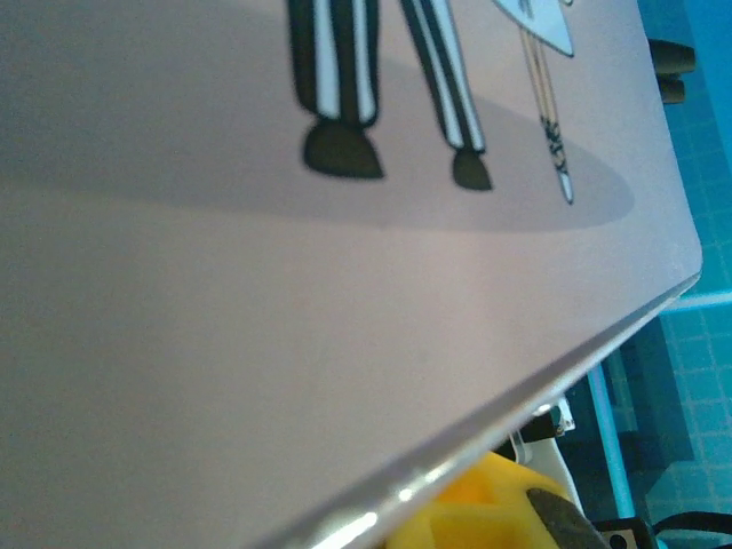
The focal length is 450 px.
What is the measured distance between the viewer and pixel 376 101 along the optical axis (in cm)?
8.7

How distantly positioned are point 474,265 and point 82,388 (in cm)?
7.8

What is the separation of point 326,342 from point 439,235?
0.038 metres

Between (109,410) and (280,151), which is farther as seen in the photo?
(280,151)

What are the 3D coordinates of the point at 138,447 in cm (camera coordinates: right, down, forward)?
(-2.4, 1.8, 4.7)

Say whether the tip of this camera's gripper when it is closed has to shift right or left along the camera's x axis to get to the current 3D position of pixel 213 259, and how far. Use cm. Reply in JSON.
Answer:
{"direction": "left", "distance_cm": 2.1}

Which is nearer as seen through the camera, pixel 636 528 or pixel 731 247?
pixel 636 528

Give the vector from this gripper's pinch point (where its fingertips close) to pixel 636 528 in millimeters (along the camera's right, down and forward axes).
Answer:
(104, 65, 79)

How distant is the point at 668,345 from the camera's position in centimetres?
53.7

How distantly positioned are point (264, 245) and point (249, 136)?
16 mm

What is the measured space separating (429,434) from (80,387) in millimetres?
52

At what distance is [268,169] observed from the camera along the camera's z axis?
6.6cm

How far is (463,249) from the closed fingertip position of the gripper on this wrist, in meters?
0.045

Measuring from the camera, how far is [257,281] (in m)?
0.061

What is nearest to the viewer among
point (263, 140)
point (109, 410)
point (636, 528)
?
point (109, 410)

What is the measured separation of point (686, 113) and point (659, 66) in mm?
206

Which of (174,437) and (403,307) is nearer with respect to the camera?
(174,437)

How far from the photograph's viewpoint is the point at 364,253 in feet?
0.251

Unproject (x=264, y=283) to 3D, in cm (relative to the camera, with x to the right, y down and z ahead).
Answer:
(-1.4, 0.1, 6.2)

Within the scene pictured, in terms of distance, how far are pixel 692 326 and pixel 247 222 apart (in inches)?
24.54

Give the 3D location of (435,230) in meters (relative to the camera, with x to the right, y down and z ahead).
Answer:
(0.014, -0.009, 0.092)

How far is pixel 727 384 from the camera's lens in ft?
1.689

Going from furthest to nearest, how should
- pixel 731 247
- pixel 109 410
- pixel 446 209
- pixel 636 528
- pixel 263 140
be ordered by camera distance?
pixel 731 247 → pixel 636 528 → pixel 446 209 → pixel 263 140 → pixel 109 410

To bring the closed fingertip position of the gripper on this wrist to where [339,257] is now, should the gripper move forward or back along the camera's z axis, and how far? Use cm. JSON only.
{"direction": "back", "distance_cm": 2.1}

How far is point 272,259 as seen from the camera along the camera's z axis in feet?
0.208

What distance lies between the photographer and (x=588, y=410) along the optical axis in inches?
22.16

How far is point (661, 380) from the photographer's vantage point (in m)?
0.539
